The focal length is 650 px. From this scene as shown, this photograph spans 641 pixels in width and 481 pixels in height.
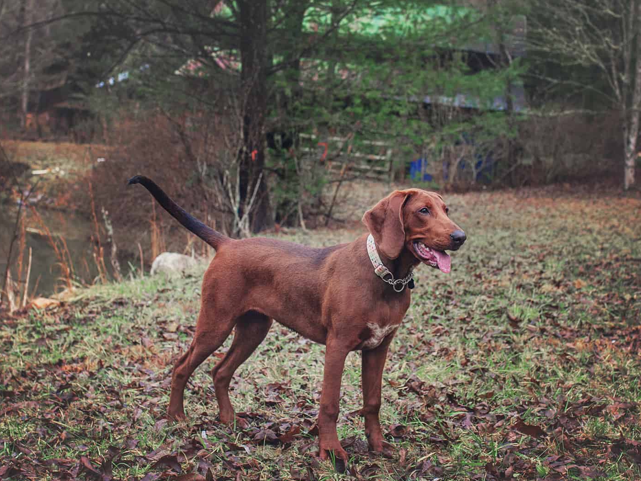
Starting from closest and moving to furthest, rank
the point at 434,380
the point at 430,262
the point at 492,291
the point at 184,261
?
the point at 430,262 → the point at 434,380 → the point at 492,291 → the point at 184,261

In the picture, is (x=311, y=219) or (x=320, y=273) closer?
(x=320, y=273)

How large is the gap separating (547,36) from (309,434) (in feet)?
67.2

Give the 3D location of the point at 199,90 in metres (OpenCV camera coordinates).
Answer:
(-2.43, -3.01, 13.01)

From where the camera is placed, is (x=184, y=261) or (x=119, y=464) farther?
(x=184, y=261)

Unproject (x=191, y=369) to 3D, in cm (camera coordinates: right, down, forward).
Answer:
(-86, 86, 431)

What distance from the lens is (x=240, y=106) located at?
12.3 meters

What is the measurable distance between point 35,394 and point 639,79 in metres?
18.7

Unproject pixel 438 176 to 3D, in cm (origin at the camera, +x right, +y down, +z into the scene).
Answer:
(421, -229, 2302)

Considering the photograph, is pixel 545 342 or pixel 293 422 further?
pixel 545 342

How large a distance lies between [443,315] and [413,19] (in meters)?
8.90

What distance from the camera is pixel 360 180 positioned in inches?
864

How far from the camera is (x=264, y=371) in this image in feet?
18.3

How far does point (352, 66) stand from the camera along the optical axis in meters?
13.5

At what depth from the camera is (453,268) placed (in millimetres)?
9360

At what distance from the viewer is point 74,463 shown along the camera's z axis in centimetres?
404

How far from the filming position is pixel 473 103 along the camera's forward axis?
22057 mm

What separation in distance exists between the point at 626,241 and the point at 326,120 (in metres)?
6.22

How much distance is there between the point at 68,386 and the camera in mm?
5311

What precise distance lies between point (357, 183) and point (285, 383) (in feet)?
54.4

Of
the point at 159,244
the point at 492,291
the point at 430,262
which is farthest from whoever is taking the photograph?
the point at 159,244

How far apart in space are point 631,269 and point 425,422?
18.6 ft

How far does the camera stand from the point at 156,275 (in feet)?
31.8
